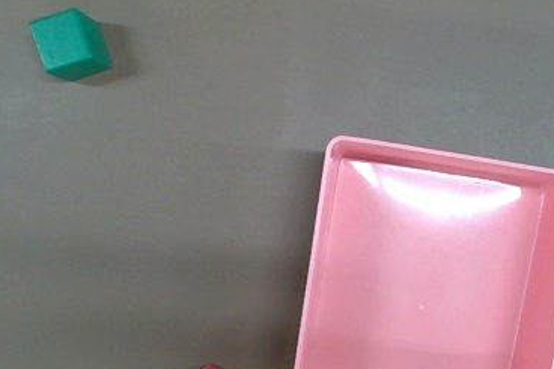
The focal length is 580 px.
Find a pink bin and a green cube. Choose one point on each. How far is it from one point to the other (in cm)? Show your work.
Pink bin: at (446, 252), depth ≈ 61.7 cm
Green cube: at (68, 36), depth ≈ 55.0 cm
Gap in the image plane ≈ 42.3 cm
Depth gap = 61.7 - 55.0 = 6.7 cm
Straight-line distance = √(gap in the image plane² + depth gap²) = √(42.3² + 6.7²) = 42.8 cm
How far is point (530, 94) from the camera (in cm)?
59.7
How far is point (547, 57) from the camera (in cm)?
59.2
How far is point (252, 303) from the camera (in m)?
0.630
